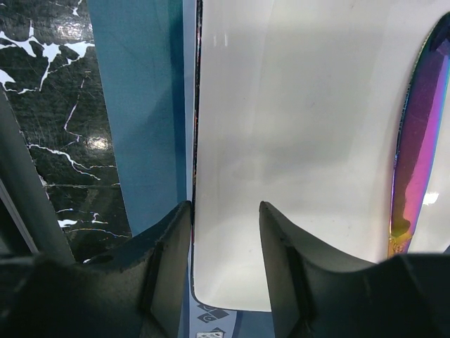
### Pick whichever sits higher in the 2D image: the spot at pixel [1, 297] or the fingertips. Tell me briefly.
The fingertips are higher in the 2D image.

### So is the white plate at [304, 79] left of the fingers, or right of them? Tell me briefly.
That's right.

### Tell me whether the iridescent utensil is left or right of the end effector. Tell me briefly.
Going by the photo, right.

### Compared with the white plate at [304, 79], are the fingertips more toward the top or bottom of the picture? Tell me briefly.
The fingertips are nearer the bottom of the picture than the white plate at [304, 79].

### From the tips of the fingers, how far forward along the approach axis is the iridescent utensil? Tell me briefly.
Roughly 3.0 centimeters ahead of the tips.

